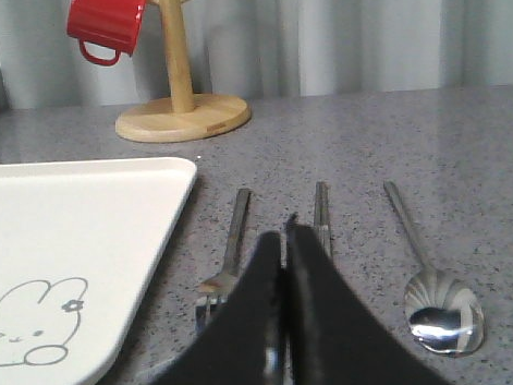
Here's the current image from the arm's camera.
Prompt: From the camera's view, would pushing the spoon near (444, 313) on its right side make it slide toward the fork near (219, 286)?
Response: yes

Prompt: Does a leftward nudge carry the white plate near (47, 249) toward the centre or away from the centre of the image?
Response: away from the centre

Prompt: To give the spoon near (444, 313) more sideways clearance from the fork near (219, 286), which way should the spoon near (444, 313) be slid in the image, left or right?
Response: right

